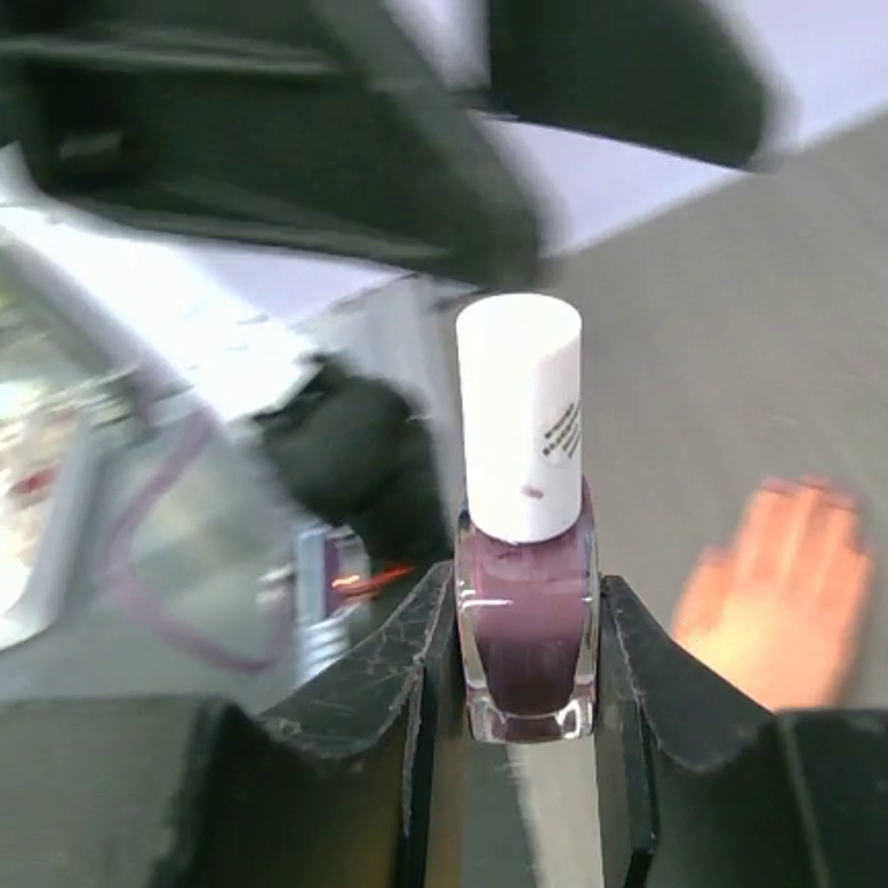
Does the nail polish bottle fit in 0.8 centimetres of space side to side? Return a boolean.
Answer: False
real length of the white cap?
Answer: Around 3.4 centimetres.
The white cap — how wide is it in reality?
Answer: Around 1.5 centimetres.
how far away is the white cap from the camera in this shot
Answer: Around 9.6 centimetres.
